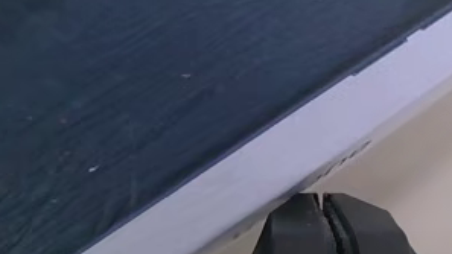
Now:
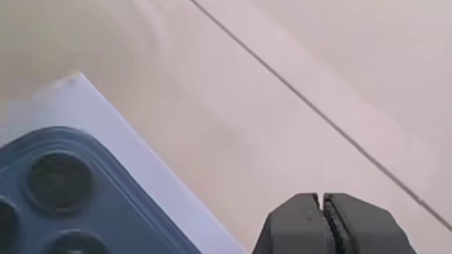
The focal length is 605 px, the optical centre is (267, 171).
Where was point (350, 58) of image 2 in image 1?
out of view
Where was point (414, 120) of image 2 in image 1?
out of view
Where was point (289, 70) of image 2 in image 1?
out of view
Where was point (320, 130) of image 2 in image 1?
out of view
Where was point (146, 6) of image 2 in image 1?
out of view
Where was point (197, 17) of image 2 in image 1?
out of view
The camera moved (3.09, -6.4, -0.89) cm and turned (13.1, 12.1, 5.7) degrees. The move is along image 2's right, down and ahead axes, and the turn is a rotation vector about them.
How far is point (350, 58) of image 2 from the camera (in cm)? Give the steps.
In image 1: out of view, so can't triangulate
Depth ≈ 26.4 cm
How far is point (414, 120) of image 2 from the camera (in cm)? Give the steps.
In image 1: out of view, so can't triangulate
Depth ≈ 26.0 cm
